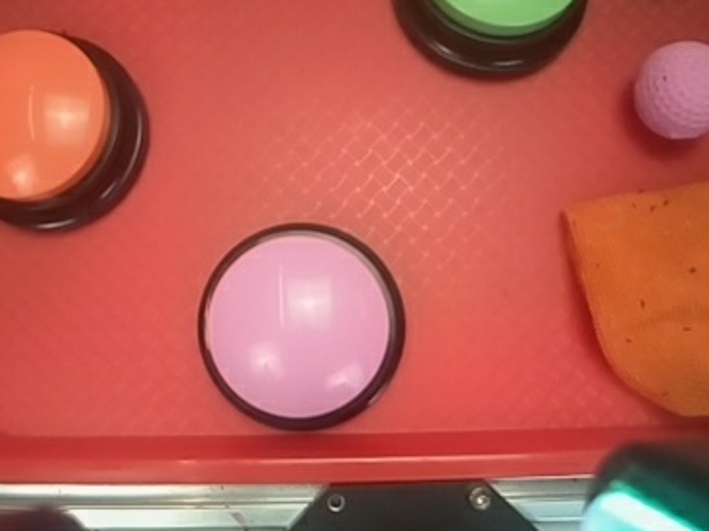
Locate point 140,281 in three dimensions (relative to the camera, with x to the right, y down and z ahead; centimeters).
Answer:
(-9.3, 0.6, 28.0)

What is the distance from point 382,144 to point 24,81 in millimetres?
148

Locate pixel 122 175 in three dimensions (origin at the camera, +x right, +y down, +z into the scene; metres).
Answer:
(-0.098, -0.038, 0.273)

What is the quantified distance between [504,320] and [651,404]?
75 millimetres

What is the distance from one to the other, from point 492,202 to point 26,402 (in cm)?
22.1

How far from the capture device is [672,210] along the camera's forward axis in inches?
10.31

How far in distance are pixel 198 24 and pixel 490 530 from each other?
251 mm

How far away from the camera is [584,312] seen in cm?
28.2

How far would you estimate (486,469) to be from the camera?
10.25 inches

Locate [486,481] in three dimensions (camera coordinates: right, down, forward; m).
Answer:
(0.055, 0.089, 0.261)

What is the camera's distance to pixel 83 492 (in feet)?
0.875

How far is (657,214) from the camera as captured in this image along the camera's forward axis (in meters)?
0.262

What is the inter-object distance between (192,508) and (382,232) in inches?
5.66

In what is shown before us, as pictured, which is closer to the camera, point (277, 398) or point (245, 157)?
point (277, 398)

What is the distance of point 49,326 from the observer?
0.906 feet

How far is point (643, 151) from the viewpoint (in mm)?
292

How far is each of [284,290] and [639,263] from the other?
0.143m

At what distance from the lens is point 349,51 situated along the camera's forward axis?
29.5 centimetres

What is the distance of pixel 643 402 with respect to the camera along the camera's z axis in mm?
278

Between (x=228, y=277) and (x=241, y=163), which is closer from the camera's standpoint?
(x=228, y=277)
